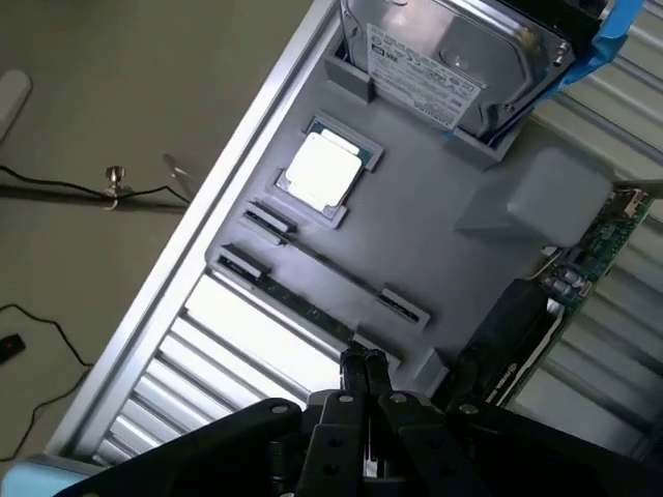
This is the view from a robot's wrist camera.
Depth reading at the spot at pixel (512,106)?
Roughly 0.190 m
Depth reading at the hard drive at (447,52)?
Roughly 0.174 m
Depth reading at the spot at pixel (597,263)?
Roughly 0.205 m
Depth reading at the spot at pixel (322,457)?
Roughly 0.080 m
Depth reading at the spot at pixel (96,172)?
Roughly 1.222 m
